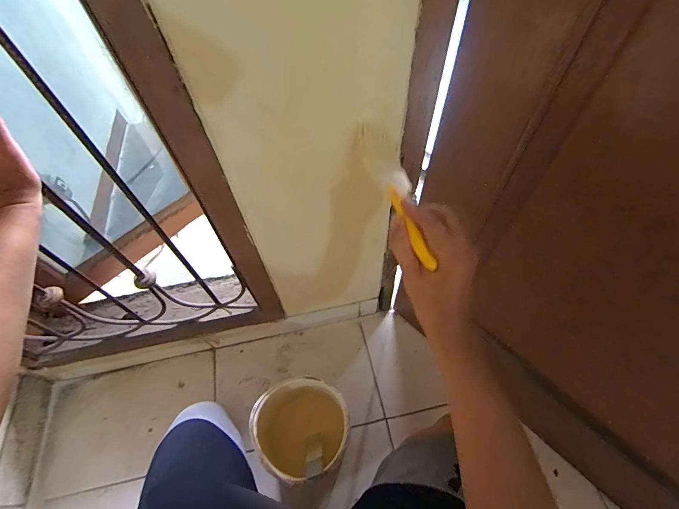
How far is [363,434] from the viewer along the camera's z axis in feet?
2.601

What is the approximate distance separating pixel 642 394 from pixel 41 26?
1747 mm

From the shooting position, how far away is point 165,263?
112.6cm

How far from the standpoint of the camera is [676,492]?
1.782 ft

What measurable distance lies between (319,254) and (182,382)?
53.4 centimetres

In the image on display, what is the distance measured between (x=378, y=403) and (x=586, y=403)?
0.431 m

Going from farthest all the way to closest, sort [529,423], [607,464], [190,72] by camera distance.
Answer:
[529,423]
[607,464]
[190,72]

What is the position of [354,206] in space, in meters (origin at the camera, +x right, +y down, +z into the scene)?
(0.024, -0.076, 0.542)

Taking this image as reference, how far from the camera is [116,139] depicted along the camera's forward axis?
4.422 feet

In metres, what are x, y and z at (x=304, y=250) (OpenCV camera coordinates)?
(-0.063, -0.007, 0.614)

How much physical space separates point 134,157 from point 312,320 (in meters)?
1.021

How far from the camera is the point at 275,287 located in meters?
0.704

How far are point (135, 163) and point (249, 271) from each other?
1.007m

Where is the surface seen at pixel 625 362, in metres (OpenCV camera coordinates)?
(0.550, 0.207, 0.661)

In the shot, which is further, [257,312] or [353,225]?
[257,312]

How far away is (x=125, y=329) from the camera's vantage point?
0.796 meters

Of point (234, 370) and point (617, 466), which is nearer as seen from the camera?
point (617, 466)

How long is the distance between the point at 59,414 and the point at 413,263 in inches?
39.04

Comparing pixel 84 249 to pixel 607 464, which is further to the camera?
pixel 84 249

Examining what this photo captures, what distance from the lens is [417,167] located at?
0.495 meters

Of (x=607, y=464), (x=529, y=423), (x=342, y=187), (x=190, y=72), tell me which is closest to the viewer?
(x=190, y=72)

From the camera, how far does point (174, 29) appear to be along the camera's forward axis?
0.977ft

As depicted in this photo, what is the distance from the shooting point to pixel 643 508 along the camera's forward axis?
1.968 ft
